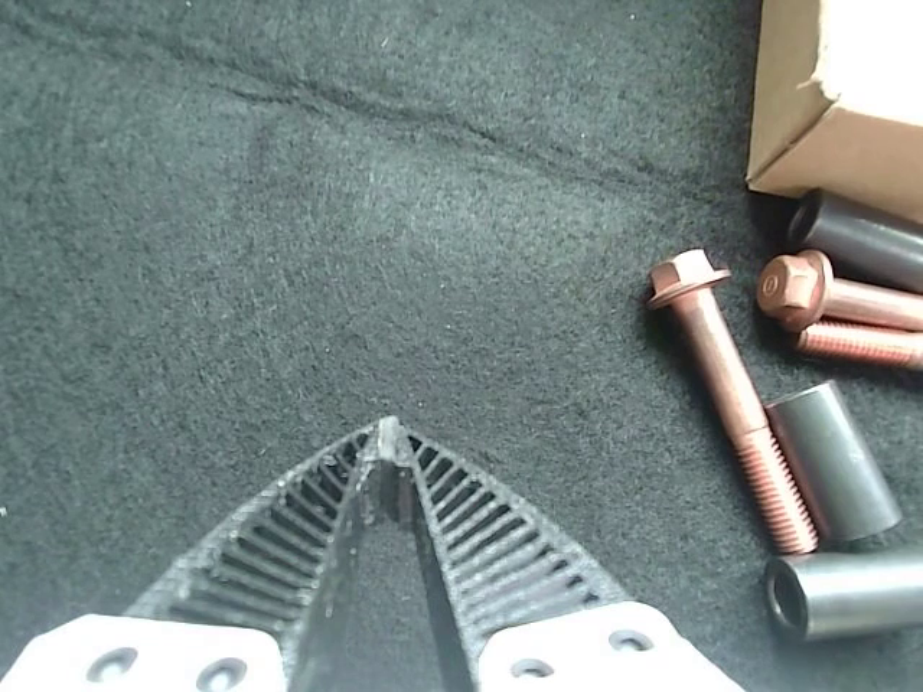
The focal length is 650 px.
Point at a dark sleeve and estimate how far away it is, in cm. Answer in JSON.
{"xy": [834, 462], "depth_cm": 15.0}
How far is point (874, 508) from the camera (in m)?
0.149
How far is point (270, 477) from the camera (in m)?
0.147
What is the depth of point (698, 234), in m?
0.170
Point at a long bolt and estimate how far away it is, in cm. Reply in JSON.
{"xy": [729, 397], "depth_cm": 15.8}
